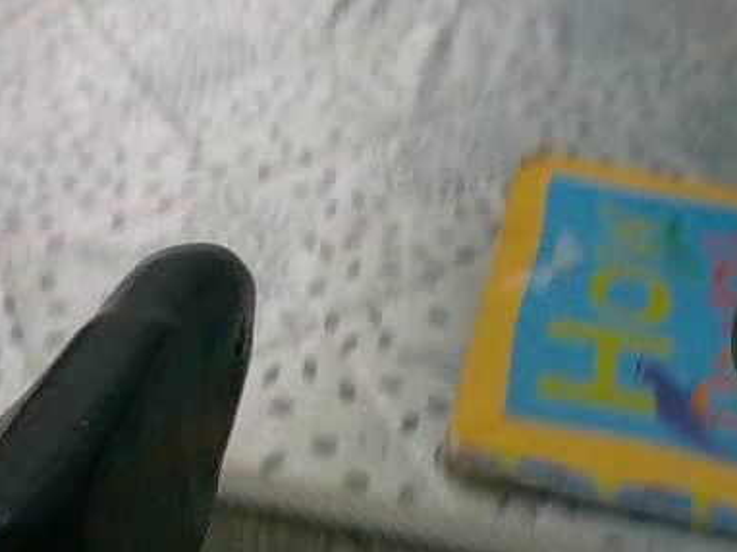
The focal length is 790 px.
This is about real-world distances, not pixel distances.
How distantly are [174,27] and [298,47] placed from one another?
8.5 centimetres

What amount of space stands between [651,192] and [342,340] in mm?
159

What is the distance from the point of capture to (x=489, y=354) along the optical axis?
281 millimetres

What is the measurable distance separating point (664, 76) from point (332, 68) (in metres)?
0.192

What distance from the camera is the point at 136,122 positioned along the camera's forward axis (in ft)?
1.391

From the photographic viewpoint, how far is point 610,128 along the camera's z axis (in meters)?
0.394

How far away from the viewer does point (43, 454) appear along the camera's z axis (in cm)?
6.4

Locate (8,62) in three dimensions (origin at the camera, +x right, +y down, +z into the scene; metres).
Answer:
(-0.212, -0.127, 0.483)

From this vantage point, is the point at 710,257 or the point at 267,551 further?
the point at 710,257

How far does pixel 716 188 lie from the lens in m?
0.348

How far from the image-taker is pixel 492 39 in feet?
1.536

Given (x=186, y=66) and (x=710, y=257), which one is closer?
(x=710, y=257)

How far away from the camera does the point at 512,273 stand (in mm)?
311

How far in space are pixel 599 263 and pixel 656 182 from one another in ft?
0.226

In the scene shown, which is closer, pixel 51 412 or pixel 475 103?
pixel 51 412

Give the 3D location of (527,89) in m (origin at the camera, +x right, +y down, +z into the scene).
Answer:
(0.088, -0.103, 0.424)

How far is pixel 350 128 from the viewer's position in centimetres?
40.6

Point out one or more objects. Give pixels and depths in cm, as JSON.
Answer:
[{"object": "book", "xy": [705, 342], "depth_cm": 27.9}]
